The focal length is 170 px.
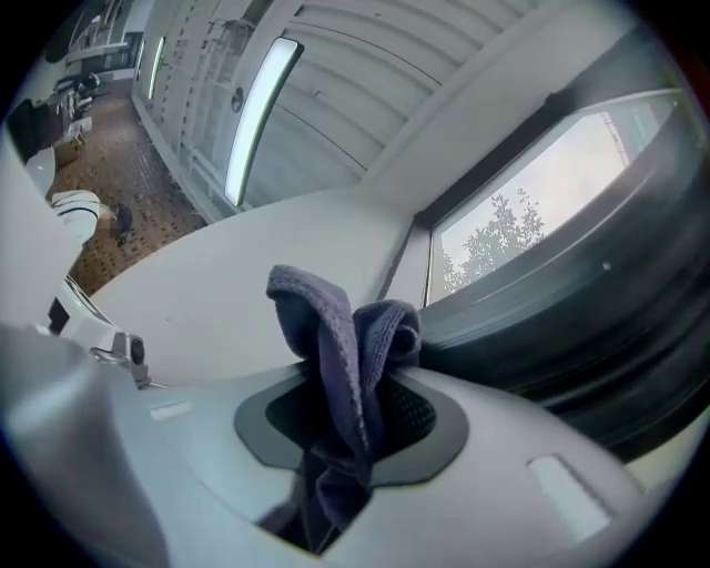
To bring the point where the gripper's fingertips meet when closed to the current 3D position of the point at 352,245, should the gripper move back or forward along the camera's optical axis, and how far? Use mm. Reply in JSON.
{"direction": "forward", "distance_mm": 270}

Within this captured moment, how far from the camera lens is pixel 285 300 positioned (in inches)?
3.12

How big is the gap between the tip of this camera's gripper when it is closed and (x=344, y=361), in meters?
0.04

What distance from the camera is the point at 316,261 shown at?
291mm

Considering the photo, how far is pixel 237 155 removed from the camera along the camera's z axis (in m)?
0.87

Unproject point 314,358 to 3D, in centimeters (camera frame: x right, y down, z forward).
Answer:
(-2.3, 4.5, 9.1)

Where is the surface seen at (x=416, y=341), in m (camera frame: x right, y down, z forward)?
(0.036, 0.035, 0.091)

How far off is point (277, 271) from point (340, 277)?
22.0cm

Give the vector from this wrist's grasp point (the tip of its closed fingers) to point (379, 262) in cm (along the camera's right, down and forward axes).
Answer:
(6.8, -9.8, 29.4)

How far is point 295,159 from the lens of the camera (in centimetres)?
110.0

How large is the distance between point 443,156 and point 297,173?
1.06 m

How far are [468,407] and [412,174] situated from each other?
3.092 ft

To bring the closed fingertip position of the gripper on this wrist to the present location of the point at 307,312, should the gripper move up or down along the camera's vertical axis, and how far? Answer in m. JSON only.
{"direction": "up", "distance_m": 0.037}

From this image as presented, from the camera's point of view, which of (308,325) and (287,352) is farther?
(287,352)

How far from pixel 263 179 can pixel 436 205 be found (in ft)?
4.89

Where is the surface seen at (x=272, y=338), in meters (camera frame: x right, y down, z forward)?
(-0.099, 0.070, 0.185)

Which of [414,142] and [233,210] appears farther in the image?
[233,210]

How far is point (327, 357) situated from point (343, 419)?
1.37 inches

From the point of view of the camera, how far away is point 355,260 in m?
0.35

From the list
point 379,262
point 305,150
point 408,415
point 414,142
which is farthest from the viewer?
point 305,150

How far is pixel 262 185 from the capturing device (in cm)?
135.7

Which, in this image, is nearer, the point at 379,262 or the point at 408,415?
the point at 408,415

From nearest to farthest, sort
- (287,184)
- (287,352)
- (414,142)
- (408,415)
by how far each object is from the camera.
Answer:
1. (408,415)
2. (287,352)
3. (414,142)
4. (287,184)

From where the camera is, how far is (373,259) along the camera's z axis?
1.291 ft

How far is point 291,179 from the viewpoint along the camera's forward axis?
48.00 inches

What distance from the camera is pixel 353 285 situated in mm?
307

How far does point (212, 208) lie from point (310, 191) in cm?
128.2
